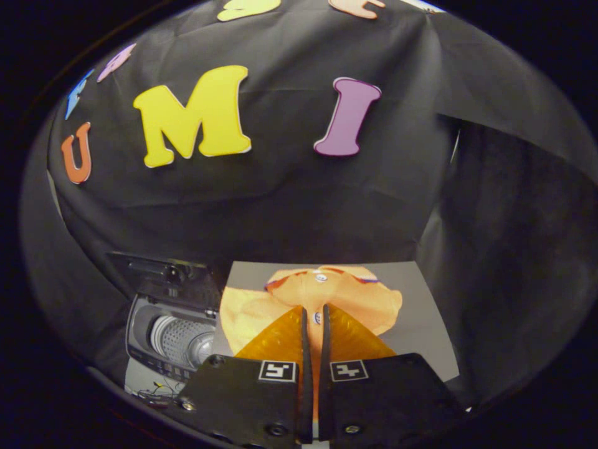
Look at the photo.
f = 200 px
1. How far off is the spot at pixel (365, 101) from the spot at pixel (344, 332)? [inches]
22.4 in
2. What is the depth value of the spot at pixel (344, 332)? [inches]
3.9 in
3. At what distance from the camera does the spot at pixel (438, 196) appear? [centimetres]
56.0 cm
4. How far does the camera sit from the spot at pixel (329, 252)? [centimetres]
77.5 cm
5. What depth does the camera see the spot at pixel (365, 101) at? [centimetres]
41.4 cm
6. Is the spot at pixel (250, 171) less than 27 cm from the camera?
no
